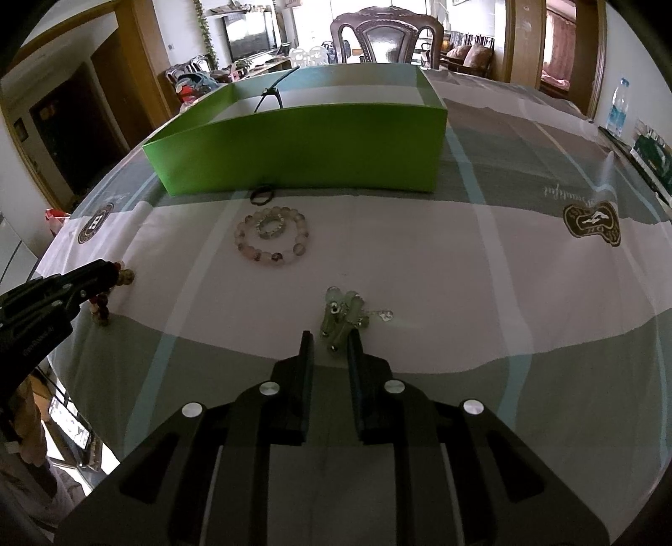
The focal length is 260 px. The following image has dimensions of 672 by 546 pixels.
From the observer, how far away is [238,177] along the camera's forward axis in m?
0.211

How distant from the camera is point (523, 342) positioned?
4.48 inches

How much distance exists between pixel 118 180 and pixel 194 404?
499 mm

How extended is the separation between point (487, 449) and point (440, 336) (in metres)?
0.082

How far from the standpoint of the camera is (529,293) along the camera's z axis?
0.130 m

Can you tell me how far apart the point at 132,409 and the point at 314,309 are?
0.143 m

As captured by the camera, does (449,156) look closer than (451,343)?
No

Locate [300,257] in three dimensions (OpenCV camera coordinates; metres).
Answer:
(-0.020, -0.010, 0.169)

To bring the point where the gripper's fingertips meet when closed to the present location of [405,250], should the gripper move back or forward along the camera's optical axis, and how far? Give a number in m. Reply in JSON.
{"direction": "forward", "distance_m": 0.033}

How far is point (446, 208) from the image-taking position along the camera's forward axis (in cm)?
18.1

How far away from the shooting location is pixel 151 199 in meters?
0.241

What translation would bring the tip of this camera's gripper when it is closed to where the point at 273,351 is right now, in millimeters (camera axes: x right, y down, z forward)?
(-33, 6, 3)

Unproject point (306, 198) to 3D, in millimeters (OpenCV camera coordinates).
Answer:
(-21, -61, 205)

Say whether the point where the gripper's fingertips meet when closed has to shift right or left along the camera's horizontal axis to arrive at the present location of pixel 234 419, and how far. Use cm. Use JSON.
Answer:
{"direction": "left", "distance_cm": 2.8}

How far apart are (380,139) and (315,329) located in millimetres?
132

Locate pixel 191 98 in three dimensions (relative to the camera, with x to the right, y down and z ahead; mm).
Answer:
(-1624, -2008, 2151)

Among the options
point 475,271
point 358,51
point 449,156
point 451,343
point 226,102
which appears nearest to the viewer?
point 451,343

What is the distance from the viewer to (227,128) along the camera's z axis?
16.8 centimetres

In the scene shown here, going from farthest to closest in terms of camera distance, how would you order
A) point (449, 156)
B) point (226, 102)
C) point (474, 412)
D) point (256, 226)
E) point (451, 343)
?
point (226, 102) → point (449, 156) → point (256, 226) → point (451, 343) → point (474, 412)

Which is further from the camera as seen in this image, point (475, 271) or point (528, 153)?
point (528, 153)

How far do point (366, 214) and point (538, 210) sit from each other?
160 mm

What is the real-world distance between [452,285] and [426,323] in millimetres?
31

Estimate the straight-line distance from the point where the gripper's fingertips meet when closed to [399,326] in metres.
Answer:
0.036

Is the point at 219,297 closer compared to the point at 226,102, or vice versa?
the point at 219,297

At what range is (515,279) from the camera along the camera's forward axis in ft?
0.451

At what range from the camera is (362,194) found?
0.652 feet

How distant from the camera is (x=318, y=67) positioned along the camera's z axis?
0.269 meters
